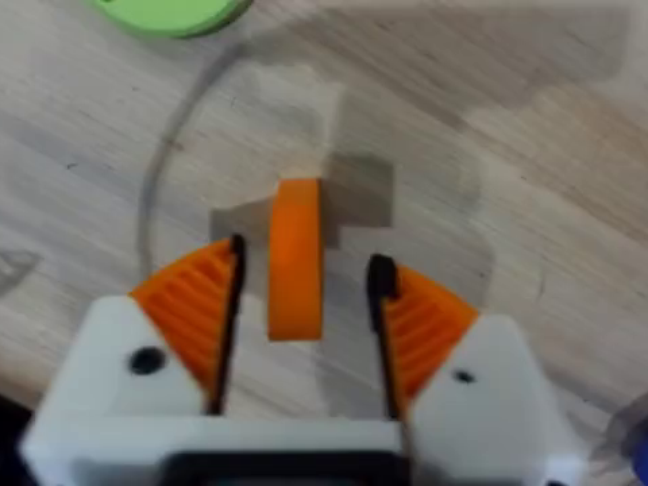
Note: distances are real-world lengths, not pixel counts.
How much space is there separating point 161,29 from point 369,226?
13.3cm

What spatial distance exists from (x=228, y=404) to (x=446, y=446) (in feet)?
0.650

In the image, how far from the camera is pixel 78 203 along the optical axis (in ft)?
0.824

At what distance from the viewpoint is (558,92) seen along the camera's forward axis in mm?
231

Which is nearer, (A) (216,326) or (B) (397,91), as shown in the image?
(A) (216,326)

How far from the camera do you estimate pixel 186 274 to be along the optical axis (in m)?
0.179

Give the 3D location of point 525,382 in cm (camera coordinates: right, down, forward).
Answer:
(6.0, 4.2, 15.0)

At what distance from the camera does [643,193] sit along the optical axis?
249mm

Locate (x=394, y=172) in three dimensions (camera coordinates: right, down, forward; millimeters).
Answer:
(35, -35, 245)

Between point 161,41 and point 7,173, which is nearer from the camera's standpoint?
point 161,41

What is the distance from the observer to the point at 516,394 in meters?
0.147

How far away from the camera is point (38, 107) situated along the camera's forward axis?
23.3cm

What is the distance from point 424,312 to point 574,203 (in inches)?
4.79

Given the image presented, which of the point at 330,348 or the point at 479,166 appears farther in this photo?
the point at 330,348

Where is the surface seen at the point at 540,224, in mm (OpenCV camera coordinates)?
(109, -9, 255)

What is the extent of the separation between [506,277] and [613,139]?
0.082 metres

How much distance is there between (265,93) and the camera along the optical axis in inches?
9.10

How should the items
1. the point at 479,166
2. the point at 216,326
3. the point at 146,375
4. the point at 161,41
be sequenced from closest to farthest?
the point at 146,375 → the point at 216,326 → the point at 161,41 → the point at 479,166

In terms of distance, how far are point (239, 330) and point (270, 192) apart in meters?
0.083

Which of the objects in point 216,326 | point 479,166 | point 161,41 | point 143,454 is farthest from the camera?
point 479,166

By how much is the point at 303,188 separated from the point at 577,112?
0.434ft

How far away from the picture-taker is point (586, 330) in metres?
0.276

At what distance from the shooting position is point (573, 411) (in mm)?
296
